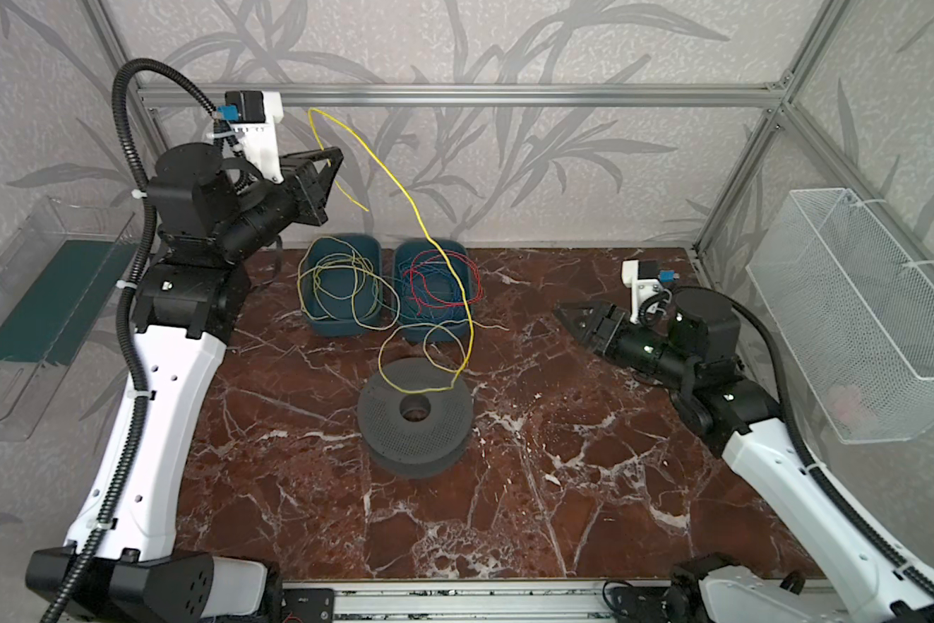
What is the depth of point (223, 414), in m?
0.964
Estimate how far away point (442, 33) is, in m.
0.906
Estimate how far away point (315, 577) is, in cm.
79.0
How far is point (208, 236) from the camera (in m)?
0.464
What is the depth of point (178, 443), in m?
0.430
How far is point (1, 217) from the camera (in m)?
0.690
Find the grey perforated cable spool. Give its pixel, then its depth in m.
(415, 414), 0.959 m
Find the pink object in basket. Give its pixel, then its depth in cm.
(850, 410), 73.7 cm
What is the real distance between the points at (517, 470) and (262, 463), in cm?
44.2
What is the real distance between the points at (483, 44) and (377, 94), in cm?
52.5
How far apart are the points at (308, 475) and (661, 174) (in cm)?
95.4
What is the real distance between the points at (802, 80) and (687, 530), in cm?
80.7
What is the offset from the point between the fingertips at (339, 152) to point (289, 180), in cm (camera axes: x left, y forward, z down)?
3.7, -8.7, 5.1
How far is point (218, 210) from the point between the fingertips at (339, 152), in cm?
19.7
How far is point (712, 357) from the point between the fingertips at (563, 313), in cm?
22.1
